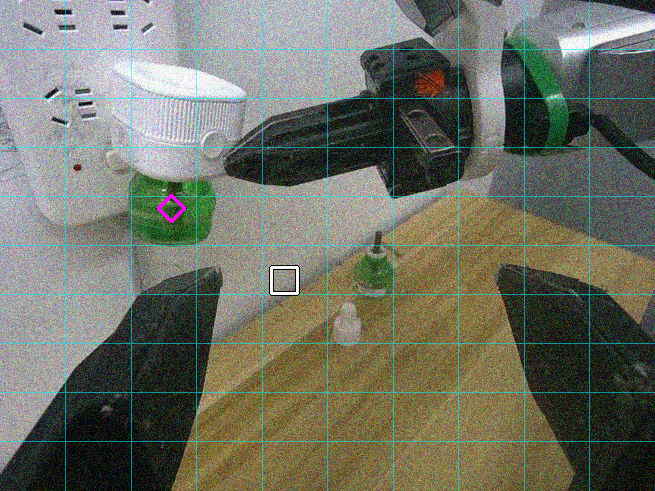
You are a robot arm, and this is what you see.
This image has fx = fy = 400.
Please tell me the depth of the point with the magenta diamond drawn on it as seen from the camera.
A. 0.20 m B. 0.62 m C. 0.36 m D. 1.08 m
A
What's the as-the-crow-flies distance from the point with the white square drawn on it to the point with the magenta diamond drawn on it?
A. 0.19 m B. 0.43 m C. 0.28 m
C
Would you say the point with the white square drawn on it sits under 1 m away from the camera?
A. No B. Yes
B
